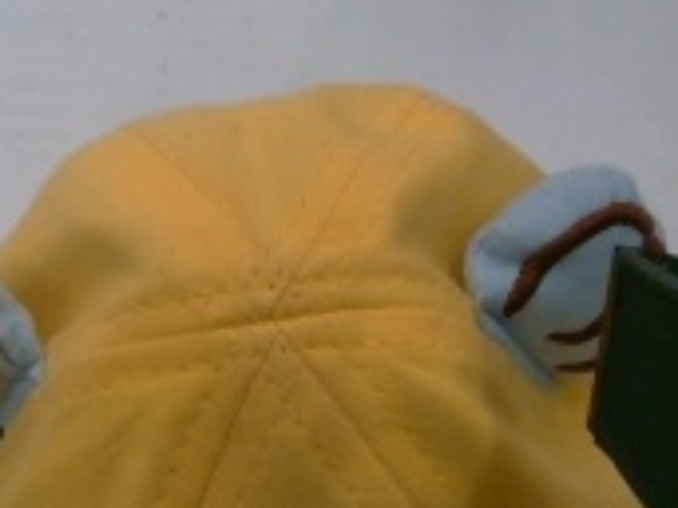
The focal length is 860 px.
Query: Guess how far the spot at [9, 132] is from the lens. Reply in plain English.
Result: Approximately 0.287 m.
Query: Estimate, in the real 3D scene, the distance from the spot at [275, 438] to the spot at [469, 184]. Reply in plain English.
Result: Straight line: 0.061 m.
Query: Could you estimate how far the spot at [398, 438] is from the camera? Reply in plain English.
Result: 0.107 m, roughly.
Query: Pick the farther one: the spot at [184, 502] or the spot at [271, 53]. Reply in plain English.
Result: That would be the spot at [271, 53].
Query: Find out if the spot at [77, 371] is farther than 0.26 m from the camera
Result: No.
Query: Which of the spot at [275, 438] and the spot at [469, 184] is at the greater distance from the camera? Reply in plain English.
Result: The spot at [469, 184] is more distant.
